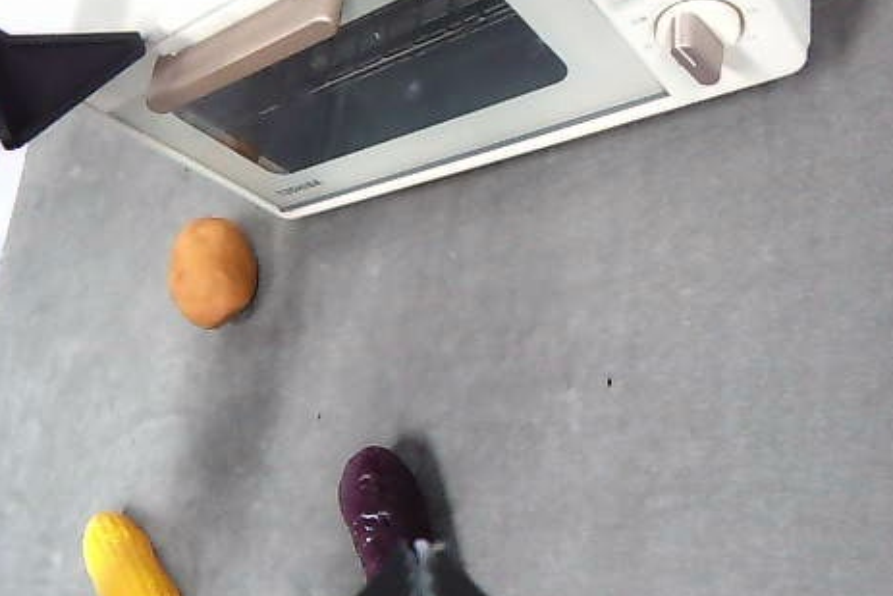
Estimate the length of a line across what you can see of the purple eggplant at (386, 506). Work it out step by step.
Real span ≈ 4.8 cm
Edges: (346, 522), (423, 492)
Apparent span = √((423 − 346)² + (522 − 492)²) = 83 px
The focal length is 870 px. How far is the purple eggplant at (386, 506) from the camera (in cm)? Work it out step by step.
Distance from the camera = focal length × real span / apparent span = 870 × 4.8 / 83 = 50.3 cm
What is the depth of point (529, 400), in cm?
48.5
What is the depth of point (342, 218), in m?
0.629
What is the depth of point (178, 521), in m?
0.646
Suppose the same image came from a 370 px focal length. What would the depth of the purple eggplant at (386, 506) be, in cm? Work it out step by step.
Distance from the camera = focal length × real span / apparent span = 370 × 4.8 / 83 = 21.4 cm
